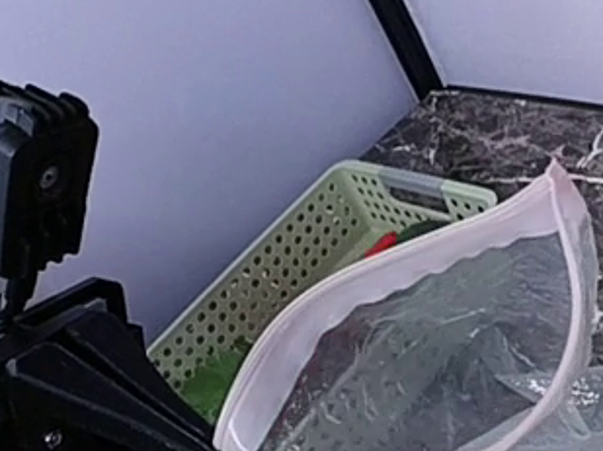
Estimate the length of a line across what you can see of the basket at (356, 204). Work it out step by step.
Actual span ≈ 27.0 cm
Edge pixels: (168, 328), (430, 176)
Span in pixels = sqrt((430 - 168)^2 + (328 - 176)^2) = 303 px
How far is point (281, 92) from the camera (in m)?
0.786
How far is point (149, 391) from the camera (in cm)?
19.0
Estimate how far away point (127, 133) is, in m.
0.682
